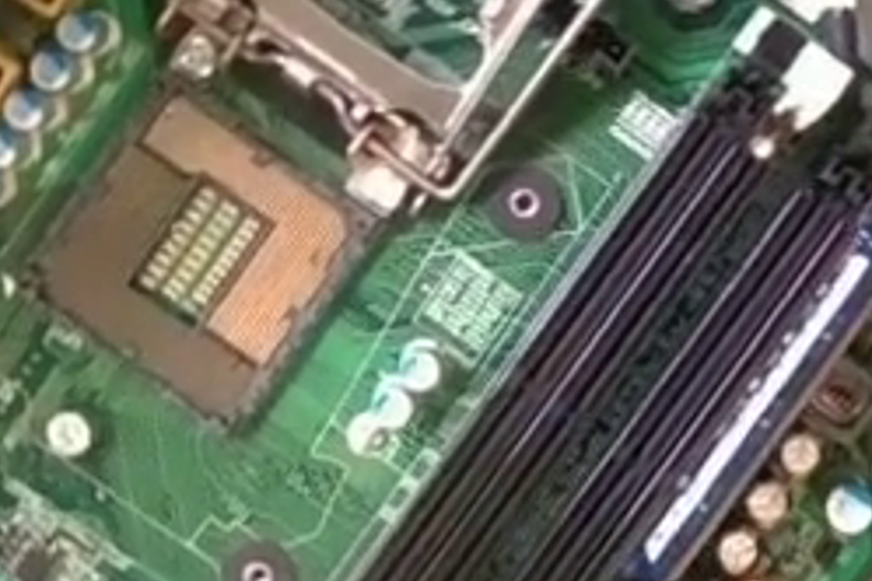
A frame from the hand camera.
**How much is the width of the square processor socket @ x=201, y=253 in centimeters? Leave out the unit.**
4.0

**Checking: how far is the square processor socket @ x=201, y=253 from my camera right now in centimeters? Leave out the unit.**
22.2

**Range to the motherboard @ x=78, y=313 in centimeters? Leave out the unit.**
22.0

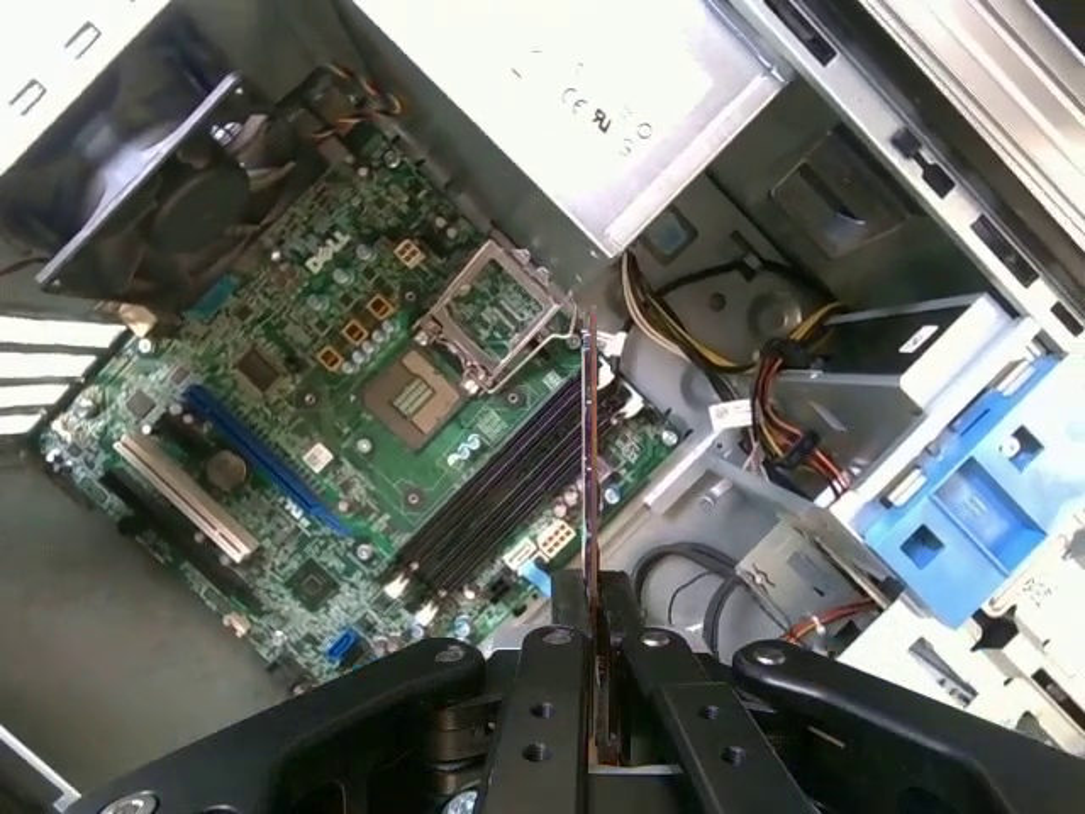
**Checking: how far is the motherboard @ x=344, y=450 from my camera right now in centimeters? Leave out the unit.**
35.4

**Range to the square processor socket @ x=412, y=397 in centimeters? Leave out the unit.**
35.2

